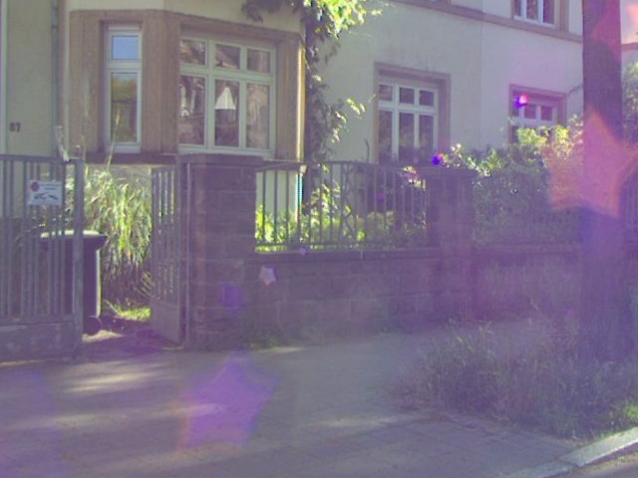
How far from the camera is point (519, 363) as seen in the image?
24.4 ft

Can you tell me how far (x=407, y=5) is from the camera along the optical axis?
18247mm

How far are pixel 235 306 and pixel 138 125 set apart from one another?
476 centimetres

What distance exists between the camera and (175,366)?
26.8 ft

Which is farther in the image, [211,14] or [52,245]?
[211,14]

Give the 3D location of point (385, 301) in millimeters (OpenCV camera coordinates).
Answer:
(724, 656, 10817)

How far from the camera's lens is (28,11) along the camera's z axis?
1329 cm

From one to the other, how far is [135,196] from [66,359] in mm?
4475

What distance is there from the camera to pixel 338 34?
17.1 meters

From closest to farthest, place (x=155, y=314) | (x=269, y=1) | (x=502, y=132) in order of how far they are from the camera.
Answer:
(x=155, y=314), (x=269, y=1), (x=502, y=132)

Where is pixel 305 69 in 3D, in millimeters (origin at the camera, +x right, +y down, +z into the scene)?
(-214, -2649, 15903)

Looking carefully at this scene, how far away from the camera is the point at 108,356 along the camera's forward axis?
28.2 feet

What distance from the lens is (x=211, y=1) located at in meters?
13.8

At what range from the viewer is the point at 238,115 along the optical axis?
59.2 ft

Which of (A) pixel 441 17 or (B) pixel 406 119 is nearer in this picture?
(A) pixel 441 17

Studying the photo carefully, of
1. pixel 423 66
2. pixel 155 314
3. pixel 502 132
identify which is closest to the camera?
pixel 155 314

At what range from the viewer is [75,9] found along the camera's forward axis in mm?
13397

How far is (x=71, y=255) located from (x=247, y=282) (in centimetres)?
213

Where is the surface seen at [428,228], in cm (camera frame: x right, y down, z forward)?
(127, -12, 1149)

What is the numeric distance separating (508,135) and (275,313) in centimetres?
1178

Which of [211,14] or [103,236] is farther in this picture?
[211,14]

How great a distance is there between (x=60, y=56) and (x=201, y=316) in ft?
19.2

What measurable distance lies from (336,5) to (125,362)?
28.9 ft
